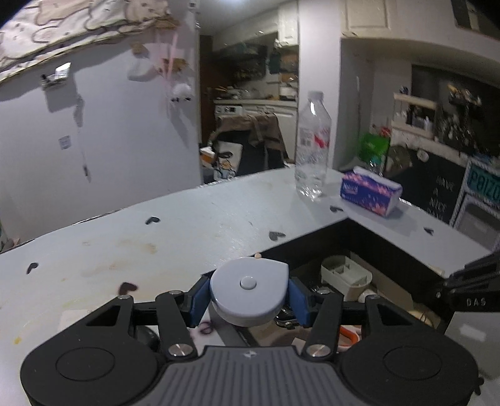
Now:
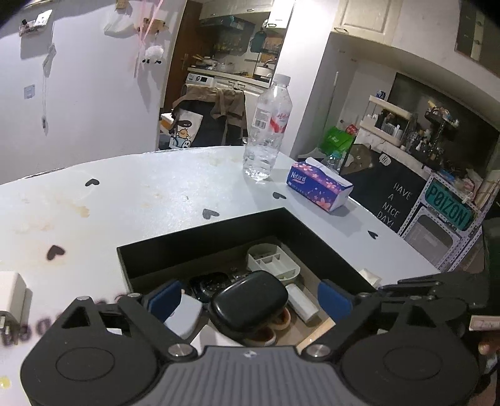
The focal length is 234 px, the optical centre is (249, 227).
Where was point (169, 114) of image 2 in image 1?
[209, 148]
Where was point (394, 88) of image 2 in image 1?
[414, 80]
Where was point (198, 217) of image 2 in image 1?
[266, 240]
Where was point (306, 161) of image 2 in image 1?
[354, 171]
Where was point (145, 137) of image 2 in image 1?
[189, 173]
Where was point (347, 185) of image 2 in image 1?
[397, 188]
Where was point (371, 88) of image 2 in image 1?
[393, 86]
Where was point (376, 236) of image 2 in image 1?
[432, 232]
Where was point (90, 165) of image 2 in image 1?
[146, 204]
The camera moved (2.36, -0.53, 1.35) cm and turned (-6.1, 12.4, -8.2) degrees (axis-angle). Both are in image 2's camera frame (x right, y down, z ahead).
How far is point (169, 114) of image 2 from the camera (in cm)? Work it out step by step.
Match in image 1: (209, 148)
Lens distortion: too large to triangulate
Estimated depth ≈ 118.4 cm
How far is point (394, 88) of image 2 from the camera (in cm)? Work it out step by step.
Match in image 1: (414, 80)
Lens distortion: too large to triangulate
Estimated depth ≈ 131.7 cm
